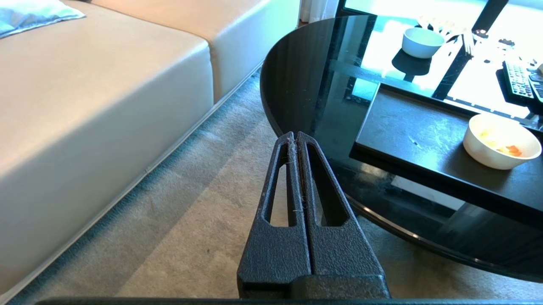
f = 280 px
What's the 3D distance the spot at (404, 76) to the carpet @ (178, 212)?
80.2 centimetres

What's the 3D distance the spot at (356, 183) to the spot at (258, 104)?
92.3 centimetres

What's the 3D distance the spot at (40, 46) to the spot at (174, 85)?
35.6 centimetres

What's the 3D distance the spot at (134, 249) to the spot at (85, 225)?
16.3 centimetres

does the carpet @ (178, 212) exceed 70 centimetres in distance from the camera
yes

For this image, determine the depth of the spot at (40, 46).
74.9 centimetres

